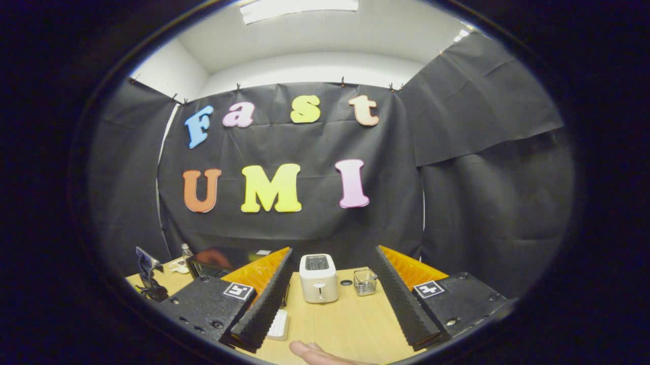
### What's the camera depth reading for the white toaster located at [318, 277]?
18 in, roughly.

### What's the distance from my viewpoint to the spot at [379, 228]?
Maybe 35 in.

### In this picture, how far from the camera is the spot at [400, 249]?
It's about 34 in away.

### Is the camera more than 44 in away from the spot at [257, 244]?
Nope

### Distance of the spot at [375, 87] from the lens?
I'd estimate 41 in.

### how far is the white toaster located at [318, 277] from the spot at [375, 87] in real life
Just about 56 in.

